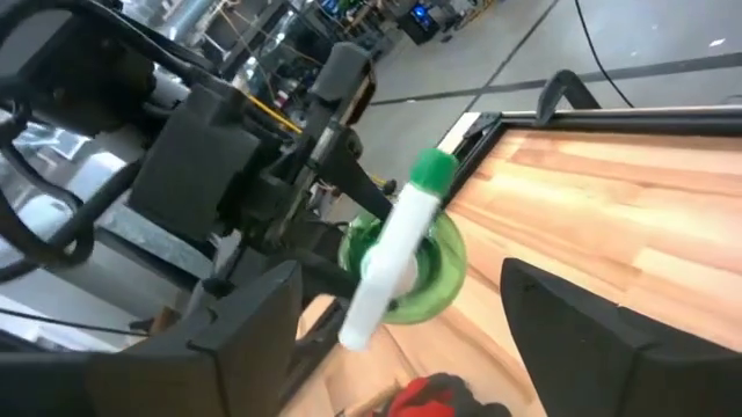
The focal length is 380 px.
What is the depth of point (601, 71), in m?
1.99
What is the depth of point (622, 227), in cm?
38.1
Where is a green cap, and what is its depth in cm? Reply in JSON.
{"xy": [434, 168], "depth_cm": 13.4}
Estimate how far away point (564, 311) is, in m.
0.08
